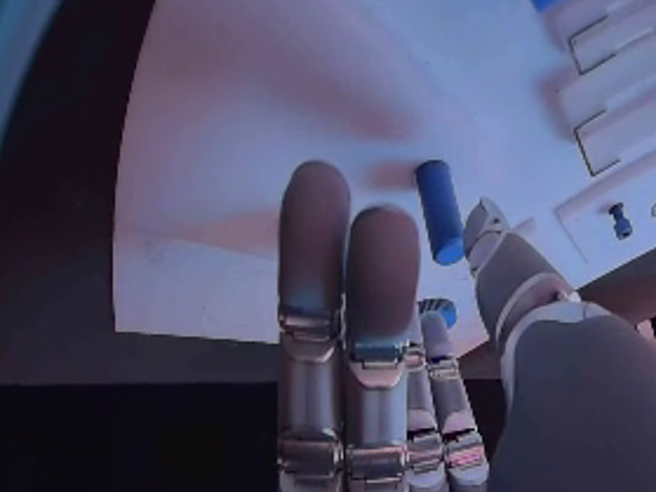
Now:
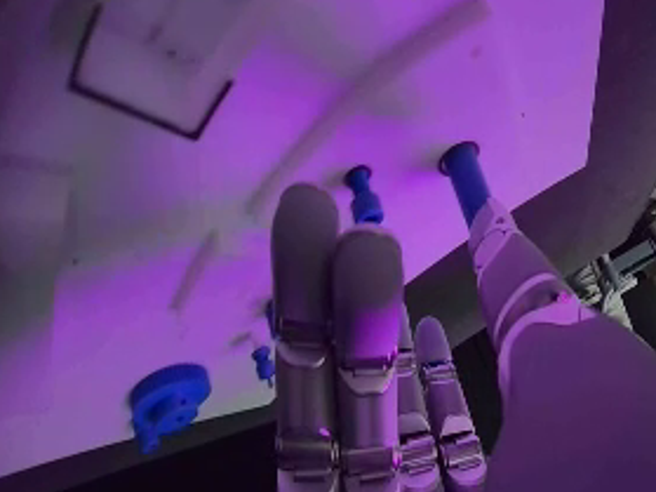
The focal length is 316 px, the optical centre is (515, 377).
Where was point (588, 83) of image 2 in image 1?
out of view
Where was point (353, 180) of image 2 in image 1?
[613, 208]
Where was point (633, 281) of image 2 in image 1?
out of view
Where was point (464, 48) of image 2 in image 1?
out of view
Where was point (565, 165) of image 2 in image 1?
out of view
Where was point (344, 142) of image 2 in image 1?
[616, 188]
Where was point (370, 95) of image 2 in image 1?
[637, 168]
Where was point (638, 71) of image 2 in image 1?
out of view
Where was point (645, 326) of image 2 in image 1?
out of view
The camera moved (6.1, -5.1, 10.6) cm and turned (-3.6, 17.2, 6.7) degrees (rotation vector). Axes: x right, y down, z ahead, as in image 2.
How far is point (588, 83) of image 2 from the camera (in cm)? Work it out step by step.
Same point in image 1: out of view, so can't triangulate
Depth ≈ 14.2 cm
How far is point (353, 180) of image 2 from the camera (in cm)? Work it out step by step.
Same point in image 1: (613, 208)
Lens distortion: too large to triangulate
Depth ≈ 11.1 cm
